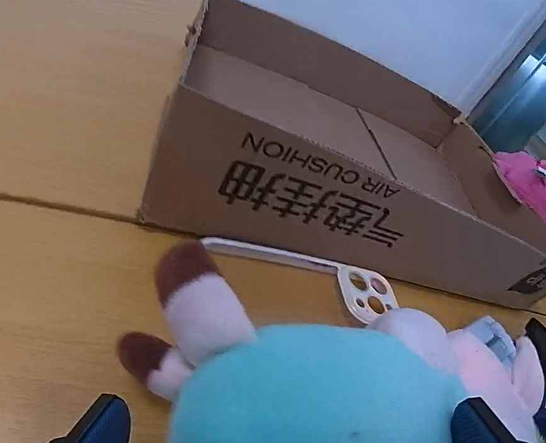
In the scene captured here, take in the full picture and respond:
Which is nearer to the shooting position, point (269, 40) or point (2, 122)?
point (2, 122)

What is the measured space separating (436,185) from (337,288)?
28.6cm

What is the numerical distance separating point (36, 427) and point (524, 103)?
129.0cm

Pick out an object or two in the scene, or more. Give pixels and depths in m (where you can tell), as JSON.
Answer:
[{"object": "phone case", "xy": [366, 292], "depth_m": 0.232}, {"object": "cardboard box", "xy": [338, 201]}]

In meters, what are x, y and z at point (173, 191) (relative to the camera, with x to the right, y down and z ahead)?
(-0.048, -0.016, 0.184)

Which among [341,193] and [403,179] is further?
[403,179]

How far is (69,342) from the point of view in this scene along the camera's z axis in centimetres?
13.6

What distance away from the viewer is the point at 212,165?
17.7cm

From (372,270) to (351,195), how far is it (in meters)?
0.075

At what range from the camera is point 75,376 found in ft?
0.420

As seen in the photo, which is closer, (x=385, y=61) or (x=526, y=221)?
(x=526, y=221)

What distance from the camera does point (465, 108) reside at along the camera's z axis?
1075mm

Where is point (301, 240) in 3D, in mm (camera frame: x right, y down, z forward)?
(16, 11, 221)

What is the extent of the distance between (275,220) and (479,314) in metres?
0.216

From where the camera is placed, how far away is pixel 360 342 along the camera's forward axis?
4.40 inches

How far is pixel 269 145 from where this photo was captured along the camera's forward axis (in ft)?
0.562

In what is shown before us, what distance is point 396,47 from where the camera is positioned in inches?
36.58

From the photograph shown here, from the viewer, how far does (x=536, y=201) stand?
0.537m
